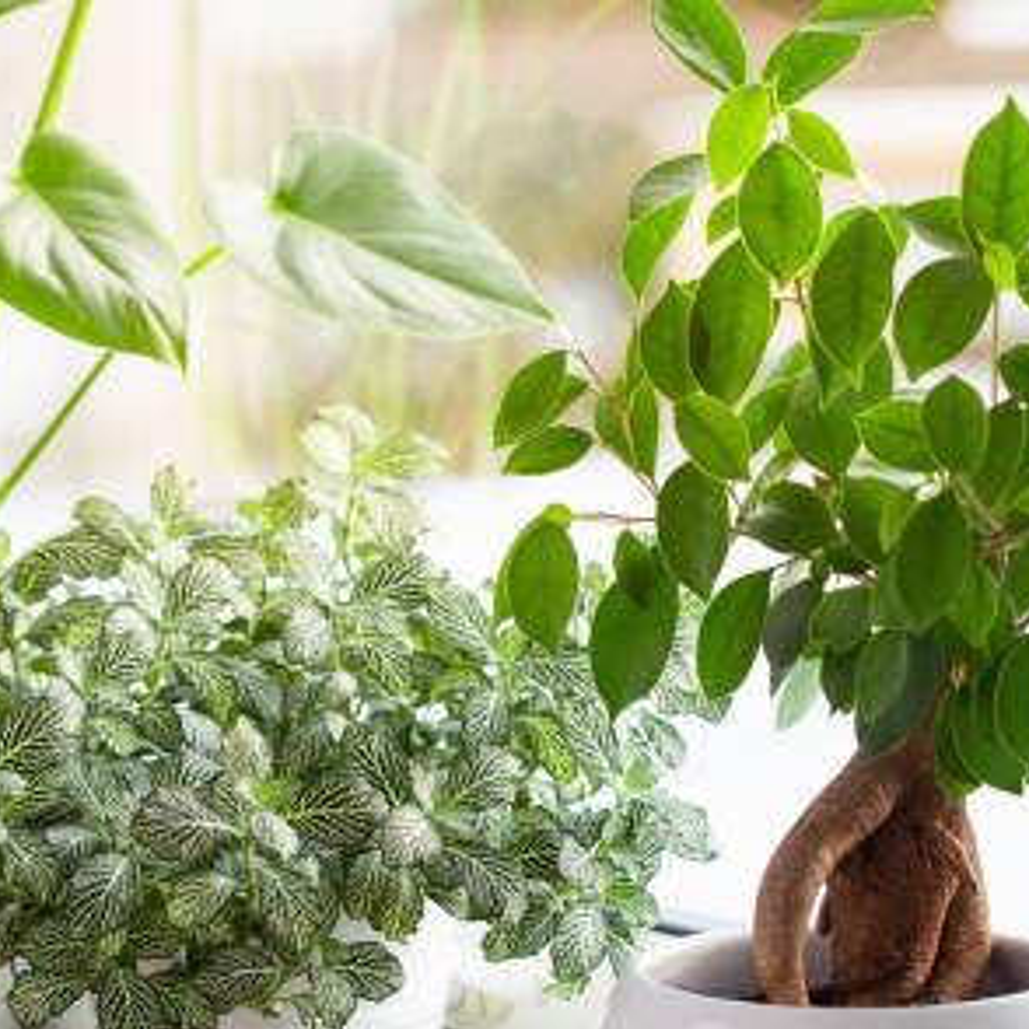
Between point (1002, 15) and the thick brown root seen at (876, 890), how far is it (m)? 0.33 metres
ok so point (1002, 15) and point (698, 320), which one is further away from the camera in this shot point (1002, 15)
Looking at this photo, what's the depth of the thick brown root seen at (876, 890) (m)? 1.20 metres
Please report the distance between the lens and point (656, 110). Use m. 1.46 metres
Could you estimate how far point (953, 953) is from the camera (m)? 1.20 metres
